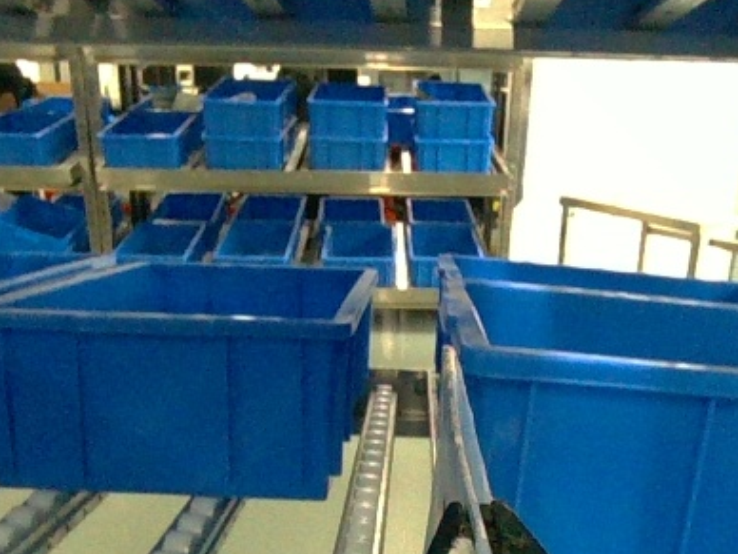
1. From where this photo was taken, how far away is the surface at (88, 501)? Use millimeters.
755 mm.
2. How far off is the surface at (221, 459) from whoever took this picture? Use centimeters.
68.3 cm.
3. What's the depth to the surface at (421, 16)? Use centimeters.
90.0 cm.
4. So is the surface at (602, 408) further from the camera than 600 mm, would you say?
No.
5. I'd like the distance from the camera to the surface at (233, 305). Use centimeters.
100.8 cm.
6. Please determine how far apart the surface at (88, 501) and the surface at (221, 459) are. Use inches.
6.8 in.
